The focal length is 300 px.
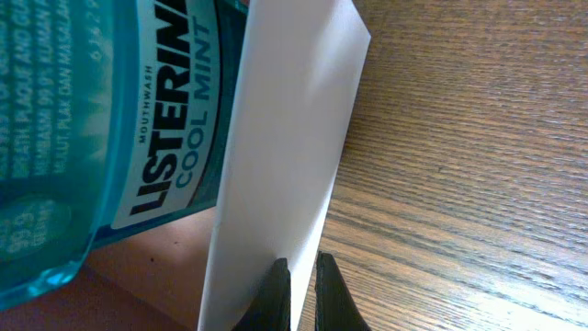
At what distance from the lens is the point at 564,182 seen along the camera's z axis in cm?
10.9

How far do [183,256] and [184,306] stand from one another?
35 mm

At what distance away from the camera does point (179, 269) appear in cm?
18.9

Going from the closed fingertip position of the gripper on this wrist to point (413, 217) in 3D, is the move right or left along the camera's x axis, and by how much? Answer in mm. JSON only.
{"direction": "right", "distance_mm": 54}

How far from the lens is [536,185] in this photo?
0.369 feet

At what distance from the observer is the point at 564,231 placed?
0.363 ft

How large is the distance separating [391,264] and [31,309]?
8.42 inches

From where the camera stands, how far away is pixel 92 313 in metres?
0.190

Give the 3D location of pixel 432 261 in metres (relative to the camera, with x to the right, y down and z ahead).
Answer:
(0.062, 0.043, 0.130)

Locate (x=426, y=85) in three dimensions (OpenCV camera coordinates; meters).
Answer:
(0.056, -0.033, 0.124)

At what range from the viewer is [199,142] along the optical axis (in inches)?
3.32

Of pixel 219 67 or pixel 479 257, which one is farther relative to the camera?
pixel 479 257

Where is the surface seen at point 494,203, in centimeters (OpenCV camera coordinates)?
(8.1, 1.6, 11.8)

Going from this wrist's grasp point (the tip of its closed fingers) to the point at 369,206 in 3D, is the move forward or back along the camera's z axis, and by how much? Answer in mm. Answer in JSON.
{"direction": "forward", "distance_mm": 44}

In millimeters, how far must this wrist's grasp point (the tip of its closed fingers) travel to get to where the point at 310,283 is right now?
65

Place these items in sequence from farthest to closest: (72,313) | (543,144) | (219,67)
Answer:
(72,313) → (543,144) → (219,67)

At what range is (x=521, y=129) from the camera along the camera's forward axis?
11.2 centimetres

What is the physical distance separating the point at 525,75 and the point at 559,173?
0.038 m

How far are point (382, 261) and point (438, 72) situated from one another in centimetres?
8.7

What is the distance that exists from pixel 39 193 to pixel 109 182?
0.012m

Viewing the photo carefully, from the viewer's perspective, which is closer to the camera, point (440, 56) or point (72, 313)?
point (440, 56)

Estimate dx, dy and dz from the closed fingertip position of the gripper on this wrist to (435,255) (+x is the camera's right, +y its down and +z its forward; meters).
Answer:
(0.063, 0.005, 0.035)

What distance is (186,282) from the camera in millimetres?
188

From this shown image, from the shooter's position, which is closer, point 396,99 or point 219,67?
point 219,67

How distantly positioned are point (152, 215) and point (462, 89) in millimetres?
122

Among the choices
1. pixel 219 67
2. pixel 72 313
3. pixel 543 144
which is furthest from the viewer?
pixel 72 313

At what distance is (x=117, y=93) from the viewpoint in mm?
60
